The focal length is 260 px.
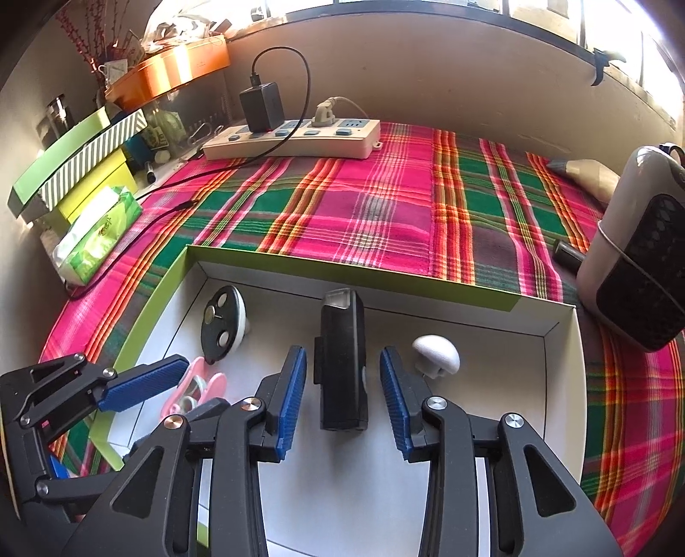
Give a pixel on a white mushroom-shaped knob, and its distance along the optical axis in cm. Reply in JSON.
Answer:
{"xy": [436, 356], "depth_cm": 10.8}

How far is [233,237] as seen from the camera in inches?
8.16

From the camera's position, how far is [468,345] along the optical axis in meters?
0.131

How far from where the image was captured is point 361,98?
0.371 m

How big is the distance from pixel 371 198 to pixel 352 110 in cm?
29.3

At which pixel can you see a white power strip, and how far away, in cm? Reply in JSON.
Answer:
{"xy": [296, 137], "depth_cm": 27.3}

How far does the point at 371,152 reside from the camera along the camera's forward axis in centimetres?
27.7

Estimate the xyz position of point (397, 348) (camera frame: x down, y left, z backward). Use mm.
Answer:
(32, -30, -136)

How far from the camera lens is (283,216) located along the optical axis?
215mm

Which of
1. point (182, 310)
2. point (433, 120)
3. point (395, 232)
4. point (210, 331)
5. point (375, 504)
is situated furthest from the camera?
point (433, 120)

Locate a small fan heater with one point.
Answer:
(634, 257)

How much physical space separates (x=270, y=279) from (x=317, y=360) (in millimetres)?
63

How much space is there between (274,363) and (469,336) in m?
0.109

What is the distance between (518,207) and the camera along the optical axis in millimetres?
203

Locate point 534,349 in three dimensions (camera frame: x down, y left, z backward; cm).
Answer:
(3.6, -11.4, -12.2)

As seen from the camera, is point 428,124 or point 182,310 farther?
point 428,124

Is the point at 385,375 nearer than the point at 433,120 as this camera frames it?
Yes

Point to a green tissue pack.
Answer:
[99,232]

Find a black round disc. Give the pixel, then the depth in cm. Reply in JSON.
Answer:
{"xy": [224, 324], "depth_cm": 13.0}

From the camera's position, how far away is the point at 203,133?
40.2cm

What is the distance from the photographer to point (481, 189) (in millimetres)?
221

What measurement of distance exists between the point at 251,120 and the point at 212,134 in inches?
8.33
